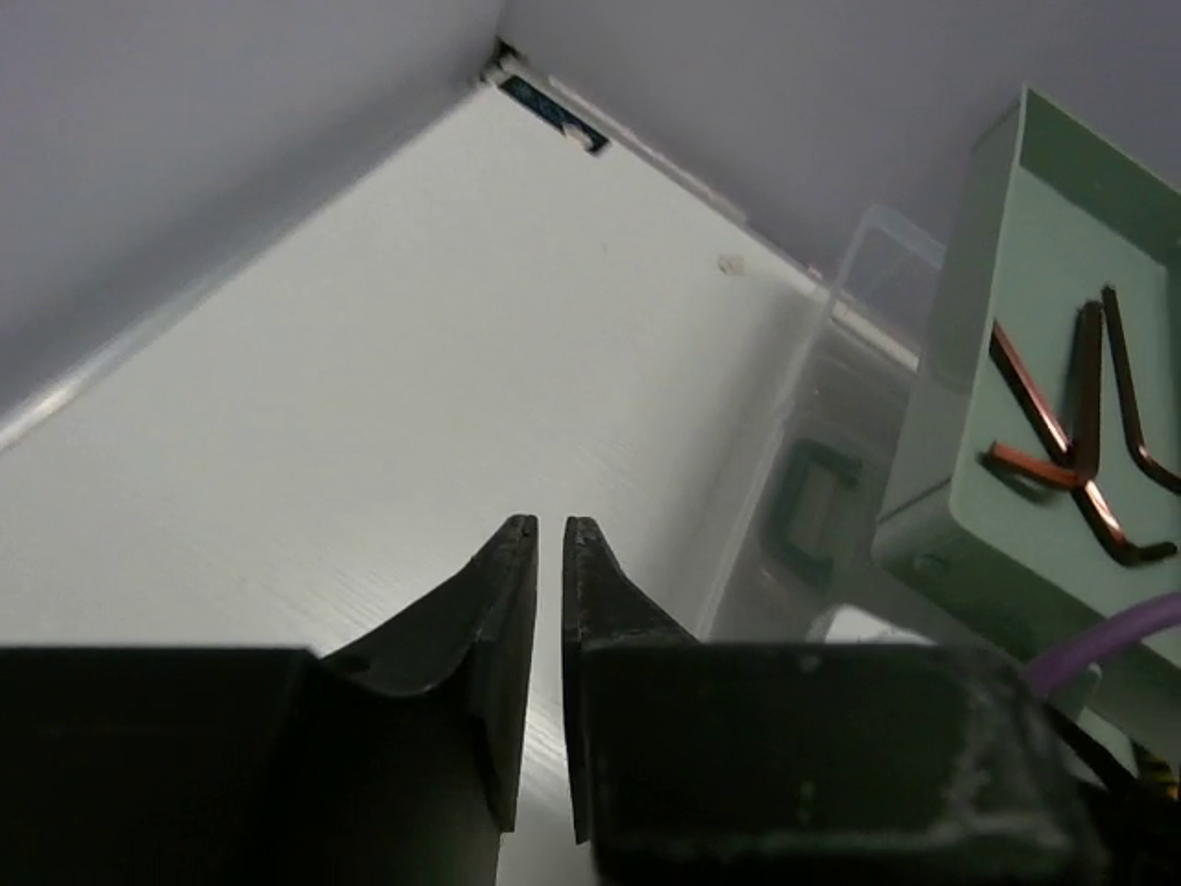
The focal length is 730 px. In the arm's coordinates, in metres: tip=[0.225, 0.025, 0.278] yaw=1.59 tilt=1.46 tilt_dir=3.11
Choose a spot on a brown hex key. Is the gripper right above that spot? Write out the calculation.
Brown hex key: pixel (1126, 552)
Where the gripper would land: (371, 748)
Offset right in the image ~ 0.295 m
Offset up in the image ~ 0.068 m
Image right, in the arm's axes = (cos(yaw), sin(yaw)) = (cos(1.59), sin(1.59)) = (-0.019, 1.000)
Image up, in the arm's axes = (-sin(yaw), cos(yaw)) = (-1.000, -0.019)
Move = offset right * image right + offset up * image up = 0.295 * (-0.019, 1.000) + 0.068 * (-1.000, -0.019) = (-0.074, 0.294) m
Goal = tip + move = (0.225, 0.025) + (-0.074, 0.294) = (0.151, 0.319) m
Length of the move = sqrt((-0.074)**2 + 0.294**2) = 0.303 m
Lined up (within 0.02 m)? 0.303 >= 0.02, so no
